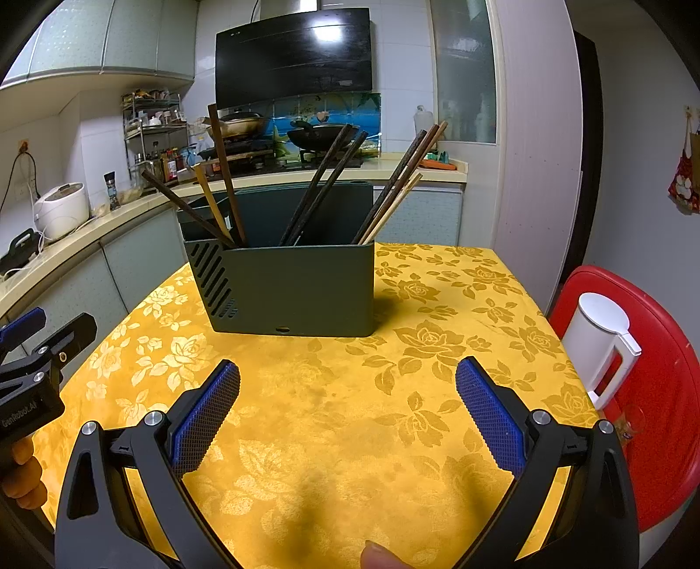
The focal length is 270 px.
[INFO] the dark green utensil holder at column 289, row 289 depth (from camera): 275 mm.
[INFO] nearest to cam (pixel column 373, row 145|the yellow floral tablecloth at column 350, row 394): The yellow floral tablecloth at column 350, row 394.
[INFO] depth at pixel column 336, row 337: 307 mm.
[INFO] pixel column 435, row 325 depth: 315 mm.
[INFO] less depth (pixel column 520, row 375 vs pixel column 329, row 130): Pixel column 520, row 375.
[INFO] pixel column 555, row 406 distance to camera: 188 mm.
